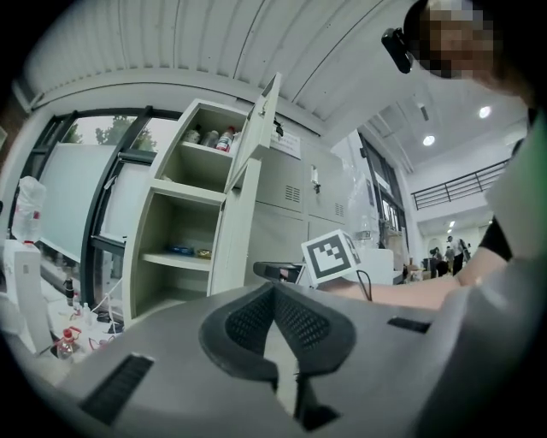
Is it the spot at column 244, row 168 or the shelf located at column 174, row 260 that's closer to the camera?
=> spot at column 244, row 168
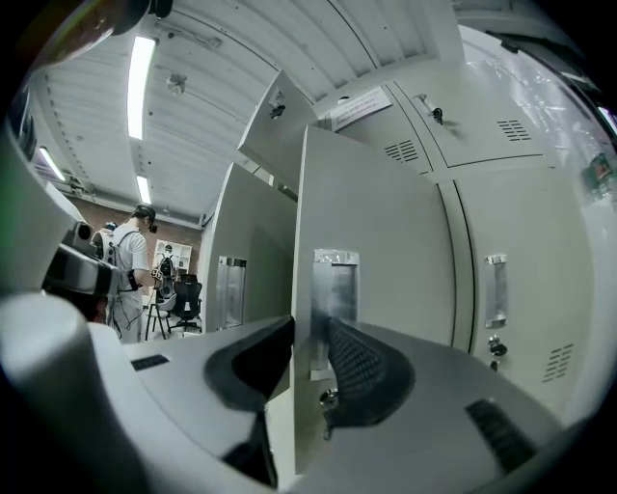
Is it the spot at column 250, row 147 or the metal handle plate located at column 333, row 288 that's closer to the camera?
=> metal handle plate located at column 333, row 288
